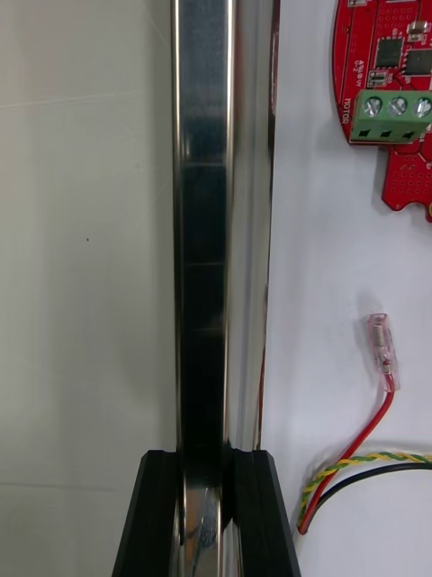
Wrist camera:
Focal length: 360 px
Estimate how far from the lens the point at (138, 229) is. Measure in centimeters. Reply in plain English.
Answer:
The point at (138, 229) sits about 10.1 cm away.
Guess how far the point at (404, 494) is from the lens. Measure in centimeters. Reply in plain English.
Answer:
The point at (404, 494) sits about 12.0 cm away.
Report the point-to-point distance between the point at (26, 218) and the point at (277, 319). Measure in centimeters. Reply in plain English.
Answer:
roughly 7.9 cm
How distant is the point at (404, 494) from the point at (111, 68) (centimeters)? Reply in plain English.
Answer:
About 16.0 cm apart.
